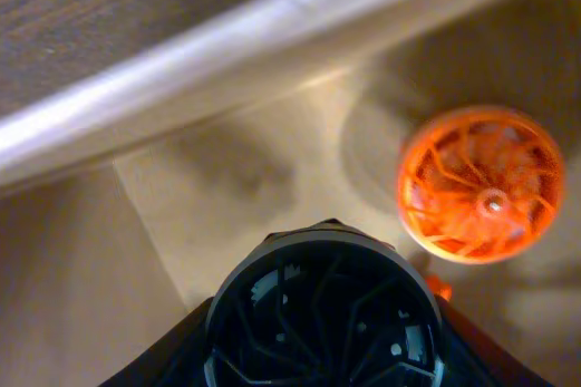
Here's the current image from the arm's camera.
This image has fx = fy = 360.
The span of the orange ribbed disc seen at (481, 173) from edge to edge is 50 millimeters.
Seen from the camera, the orange ribbed disc seen at (481, 173) lies at a depth of 110 millimeters.
